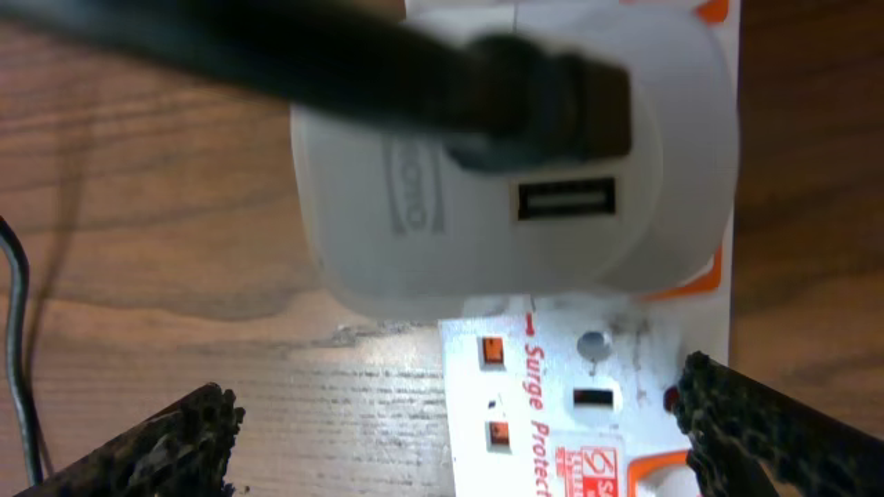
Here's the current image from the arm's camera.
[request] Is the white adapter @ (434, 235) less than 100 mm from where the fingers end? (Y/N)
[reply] Y
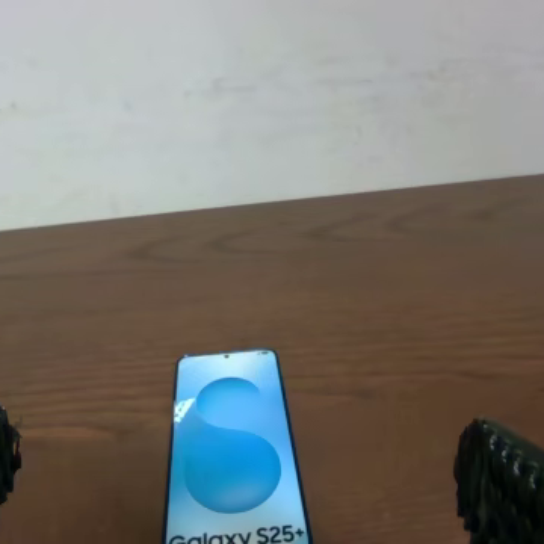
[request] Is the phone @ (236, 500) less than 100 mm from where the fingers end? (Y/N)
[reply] N
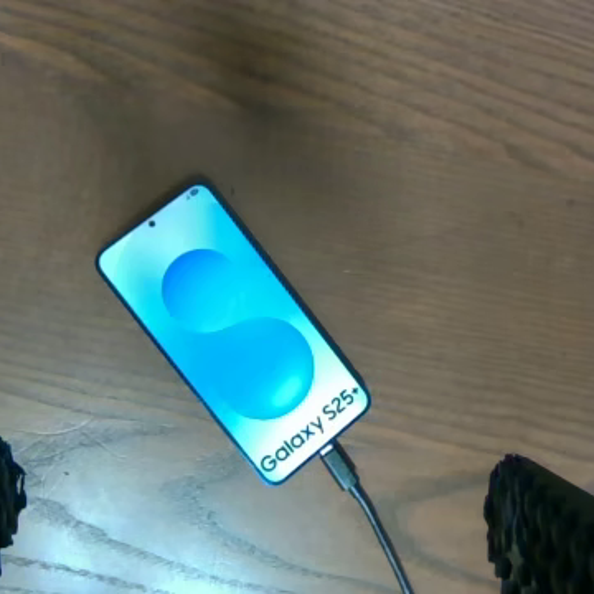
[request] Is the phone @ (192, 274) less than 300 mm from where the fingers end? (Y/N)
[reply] Y
